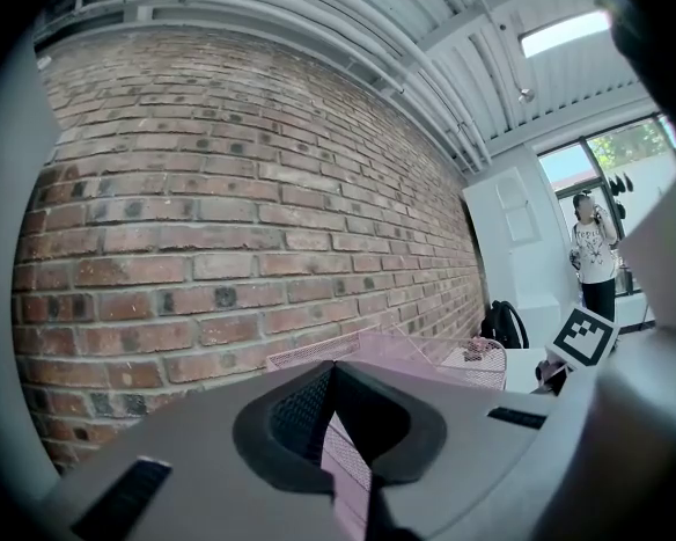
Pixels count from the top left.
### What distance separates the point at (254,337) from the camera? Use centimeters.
Close to 29.8 cm.

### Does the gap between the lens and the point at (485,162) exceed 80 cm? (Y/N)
Y

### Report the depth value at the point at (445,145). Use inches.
Maybe 66.7 in.

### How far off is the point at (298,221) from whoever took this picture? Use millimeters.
Depth: 400 mm.

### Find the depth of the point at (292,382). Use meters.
0.077 m or so.

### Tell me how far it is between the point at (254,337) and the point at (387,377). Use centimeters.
About 29.1 cm apart.

